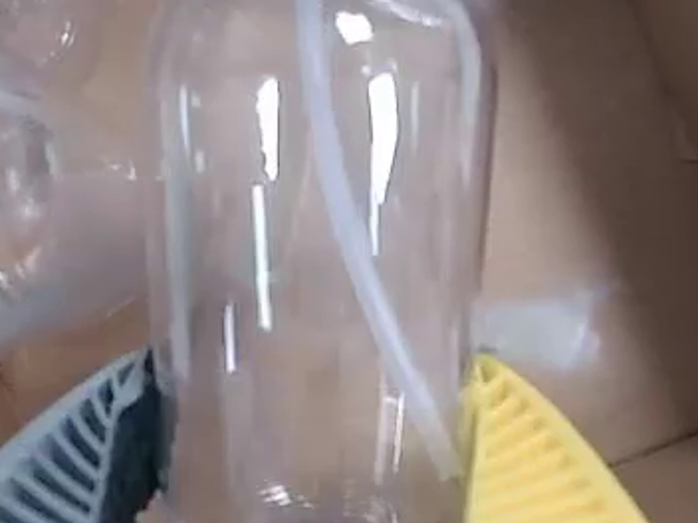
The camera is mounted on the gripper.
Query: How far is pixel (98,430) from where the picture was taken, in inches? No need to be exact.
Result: 4in
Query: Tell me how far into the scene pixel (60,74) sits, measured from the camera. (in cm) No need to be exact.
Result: 16cm
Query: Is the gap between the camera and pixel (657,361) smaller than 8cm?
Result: No
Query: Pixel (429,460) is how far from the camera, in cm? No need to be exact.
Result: 11cm
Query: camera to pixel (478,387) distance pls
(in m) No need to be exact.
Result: 0.12m
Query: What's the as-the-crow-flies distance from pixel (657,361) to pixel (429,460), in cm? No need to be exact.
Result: 8cm
